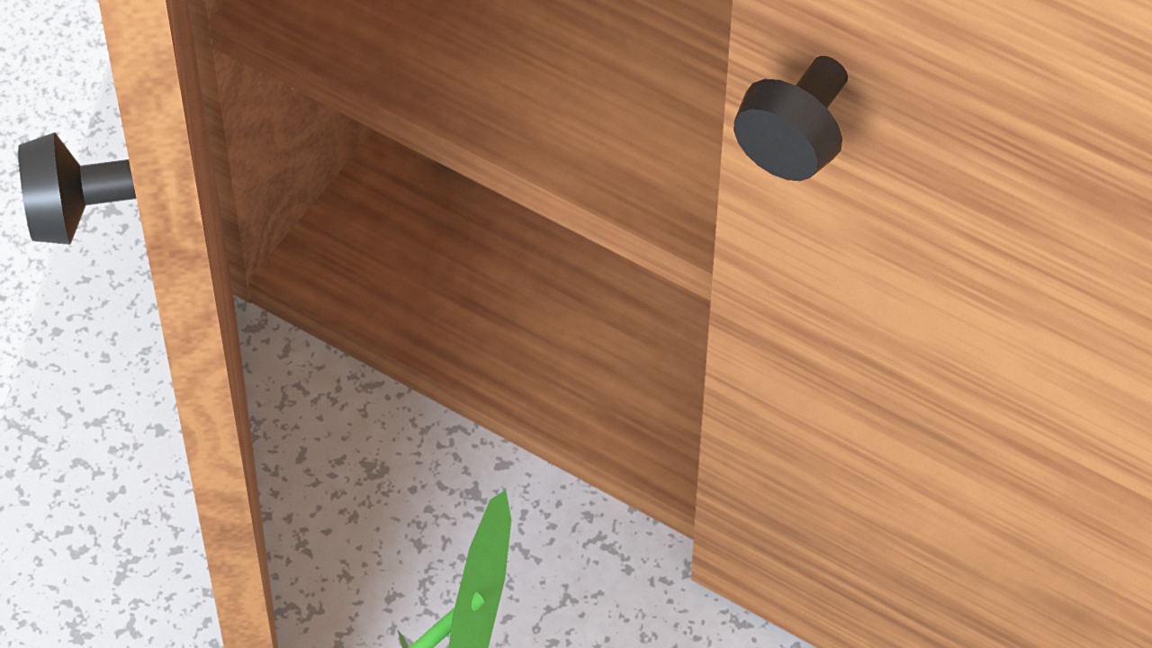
I want to know how far pixel (997, 13) is from the camera. I need it in millimetres.
Answer: It's about 705 millimetres away.
I want to know how far pixel (794, 507) is from the camera. I need it in millimetres.
Answer: It's about 929 millimetres away.
I want to know how far pixel (91, 2) is from the camera. I need it in millimetres.
Answer: It's about 2197 millimetres away.
I want to know how far pixel (85, 14) is from the camera. I need it in millimetres.
Answer: It's about 2190 millimetres away.
